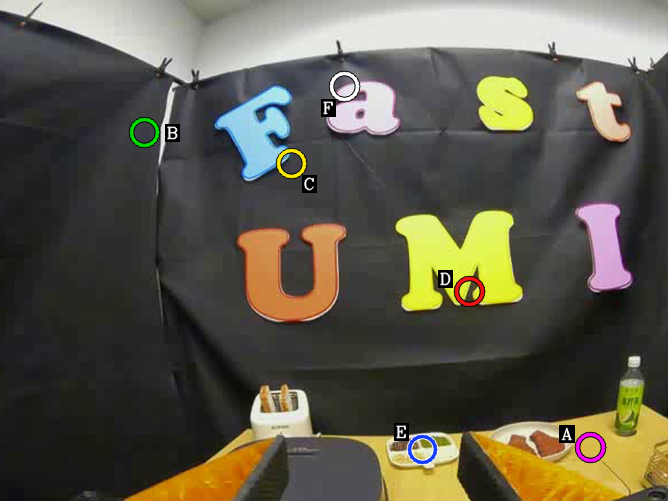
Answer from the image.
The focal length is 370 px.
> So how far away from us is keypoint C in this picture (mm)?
1064 mm
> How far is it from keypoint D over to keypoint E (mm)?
484 mm
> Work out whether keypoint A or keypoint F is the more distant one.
keypoint F
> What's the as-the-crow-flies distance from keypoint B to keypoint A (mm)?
1551 mm
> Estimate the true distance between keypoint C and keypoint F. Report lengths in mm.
350 mm
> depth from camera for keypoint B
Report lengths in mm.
1012 mm
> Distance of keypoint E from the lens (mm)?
660 mm
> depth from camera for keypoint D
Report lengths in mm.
912 mm
